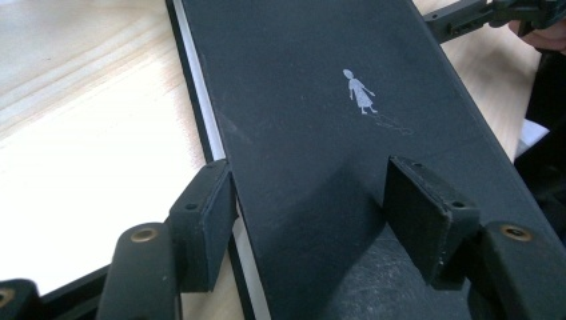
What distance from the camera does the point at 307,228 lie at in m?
0.096

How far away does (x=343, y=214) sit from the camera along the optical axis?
9.9cm

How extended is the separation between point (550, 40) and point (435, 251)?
0.875 feet

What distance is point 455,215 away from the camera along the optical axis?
0.065 meters

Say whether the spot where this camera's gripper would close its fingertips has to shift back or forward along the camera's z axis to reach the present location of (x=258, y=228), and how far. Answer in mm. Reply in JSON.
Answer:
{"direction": "back", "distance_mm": 21}

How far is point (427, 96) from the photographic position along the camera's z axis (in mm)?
148

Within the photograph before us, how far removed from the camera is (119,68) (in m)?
0.139

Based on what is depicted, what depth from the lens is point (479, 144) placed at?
0.135m

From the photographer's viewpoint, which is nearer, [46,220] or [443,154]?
[46,220]

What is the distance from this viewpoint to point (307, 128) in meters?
0.113

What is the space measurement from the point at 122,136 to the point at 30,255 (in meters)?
0.054

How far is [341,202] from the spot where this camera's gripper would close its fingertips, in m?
0.018

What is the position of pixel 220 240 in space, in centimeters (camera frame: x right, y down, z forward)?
(-1.7, 2.2, 8.0)

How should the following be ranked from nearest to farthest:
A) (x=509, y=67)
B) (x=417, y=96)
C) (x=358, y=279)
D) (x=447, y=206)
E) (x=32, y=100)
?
(x=447, y=206) → (x=358, y=279) → (x=32, y=100) → (x=417, y=96) → (x=509, y=67)

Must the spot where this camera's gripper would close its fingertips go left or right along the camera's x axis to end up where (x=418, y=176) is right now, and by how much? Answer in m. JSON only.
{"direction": "right", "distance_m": 0.028}

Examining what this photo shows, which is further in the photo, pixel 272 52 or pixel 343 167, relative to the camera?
pixel 272 52

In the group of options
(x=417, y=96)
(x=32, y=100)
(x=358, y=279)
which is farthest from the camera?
(x=417, y=96)

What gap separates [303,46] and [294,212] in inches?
3.23

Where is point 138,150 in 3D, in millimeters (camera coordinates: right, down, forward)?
(-64, -5, 127)

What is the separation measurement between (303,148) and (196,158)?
0.176 feet

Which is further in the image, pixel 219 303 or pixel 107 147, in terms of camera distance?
pixel 107 147

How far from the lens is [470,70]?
251 mm

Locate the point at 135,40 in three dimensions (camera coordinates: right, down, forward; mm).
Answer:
(-76, -61, 147)

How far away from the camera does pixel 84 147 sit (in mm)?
119

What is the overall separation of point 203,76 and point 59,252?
0.083 meters

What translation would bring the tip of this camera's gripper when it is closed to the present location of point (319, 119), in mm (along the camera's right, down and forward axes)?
(5, -24, 3)

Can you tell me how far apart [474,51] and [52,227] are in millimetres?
334
